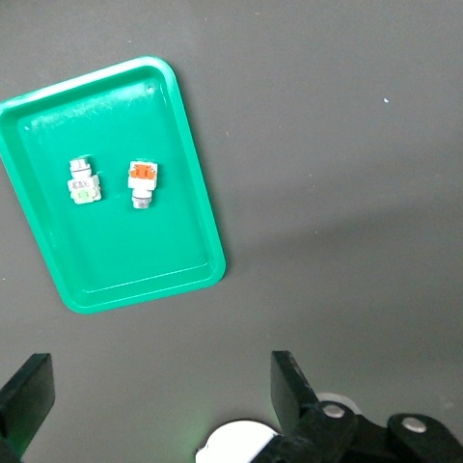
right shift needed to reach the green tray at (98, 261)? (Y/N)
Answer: N.
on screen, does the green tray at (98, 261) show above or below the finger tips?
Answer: Above.
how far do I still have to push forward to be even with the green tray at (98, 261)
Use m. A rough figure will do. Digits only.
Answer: 0.43
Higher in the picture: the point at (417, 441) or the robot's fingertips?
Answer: The robot's fingertips.
